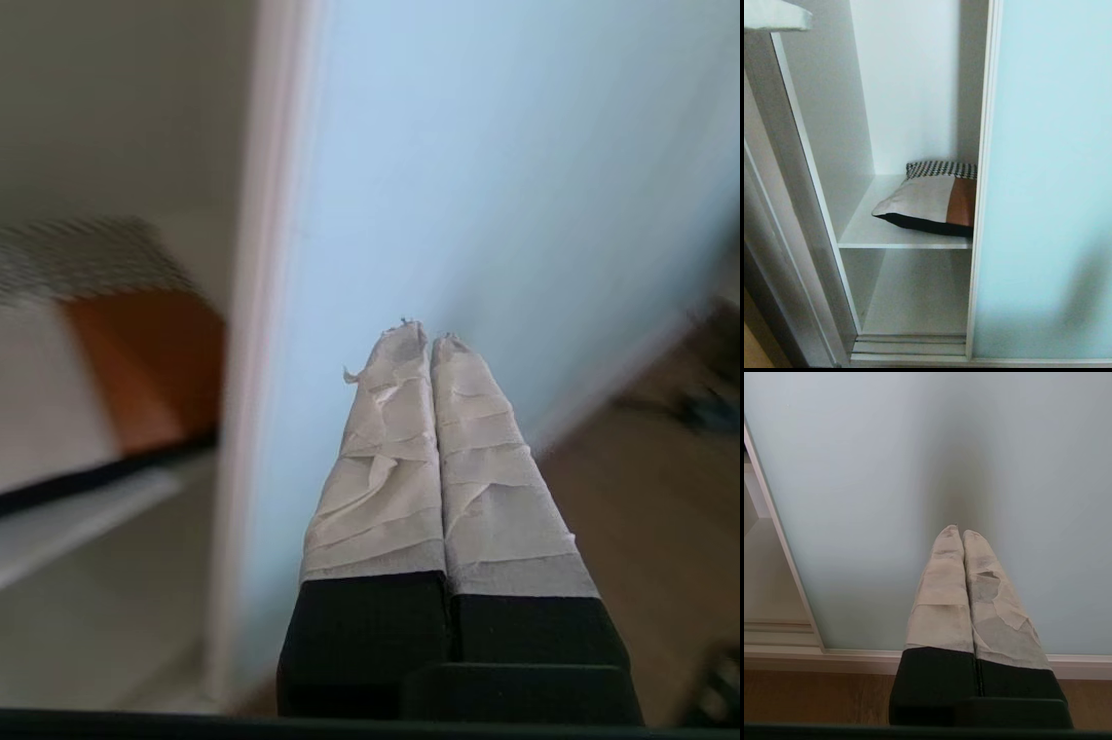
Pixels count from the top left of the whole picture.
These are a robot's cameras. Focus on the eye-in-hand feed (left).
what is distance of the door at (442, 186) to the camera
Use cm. 62.4 centimetres.
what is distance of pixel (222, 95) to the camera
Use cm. 98.6 centimetres.
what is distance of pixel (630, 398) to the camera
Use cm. 182.4 centimetres.
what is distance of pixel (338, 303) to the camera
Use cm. 60.6 centimetres.
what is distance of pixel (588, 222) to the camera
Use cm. 92.2 centimetres.
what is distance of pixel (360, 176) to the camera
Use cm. 53.8 centimetres.
